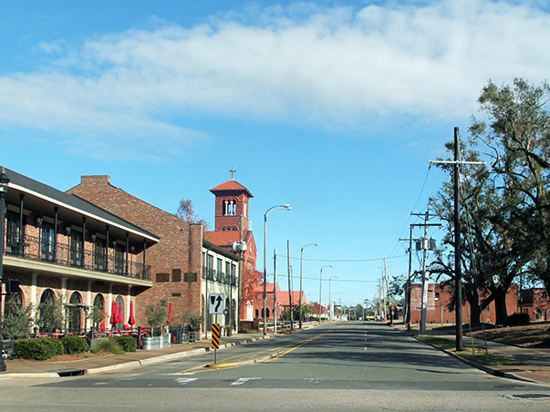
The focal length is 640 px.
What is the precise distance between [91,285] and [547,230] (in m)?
25.3

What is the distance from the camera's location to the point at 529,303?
7410cm

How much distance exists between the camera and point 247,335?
2015 inches

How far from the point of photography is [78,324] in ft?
119

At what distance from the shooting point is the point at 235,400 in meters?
12.8

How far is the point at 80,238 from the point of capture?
37.6m

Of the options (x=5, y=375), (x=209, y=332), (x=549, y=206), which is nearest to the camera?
(x=5, y=375)

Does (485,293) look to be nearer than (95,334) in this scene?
No

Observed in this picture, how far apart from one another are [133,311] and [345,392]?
107ft

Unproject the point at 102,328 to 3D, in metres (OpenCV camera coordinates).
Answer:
(-9.10, 6.51, 34.51)

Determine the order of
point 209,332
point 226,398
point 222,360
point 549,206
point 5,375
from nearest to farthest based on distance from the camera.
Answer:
1. point 226,398
2. point 5,375
3. point 222,360
4. point 549,206
5. point 209,332

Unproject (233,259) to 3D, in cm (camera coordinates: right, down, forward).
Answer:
(-375, 493, 5930)

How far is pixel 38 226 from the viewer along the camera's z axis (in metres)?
32.2

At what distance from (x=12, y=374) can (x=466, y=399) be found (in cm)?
1305

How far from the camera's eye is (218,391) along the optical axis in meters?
14.5

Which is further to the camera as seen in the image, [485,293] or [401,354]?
[485,293]

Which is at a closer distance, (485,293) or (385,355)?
(385,355)

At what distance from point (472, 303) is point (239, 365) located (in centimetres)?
3383

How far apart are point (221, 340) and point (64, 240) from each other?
1290 cm

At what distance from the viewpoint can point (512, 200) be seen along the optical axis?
34.3m

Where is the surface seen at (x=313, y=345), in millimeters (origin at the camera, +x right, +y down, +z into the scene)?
(2111, 7671, 34875)

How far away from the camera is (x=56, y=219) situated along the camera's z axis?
98.9 ft

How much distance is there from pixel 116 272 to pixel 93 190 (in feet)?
31.5
